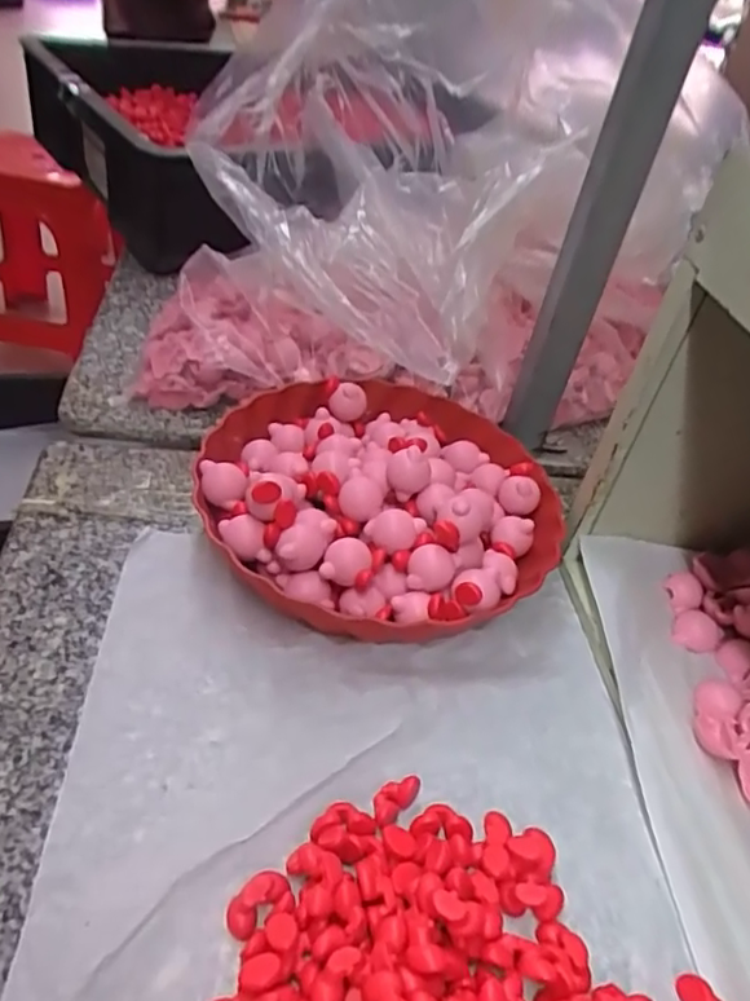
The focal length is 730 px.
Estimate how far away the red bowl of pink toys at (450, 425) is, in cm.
49.9
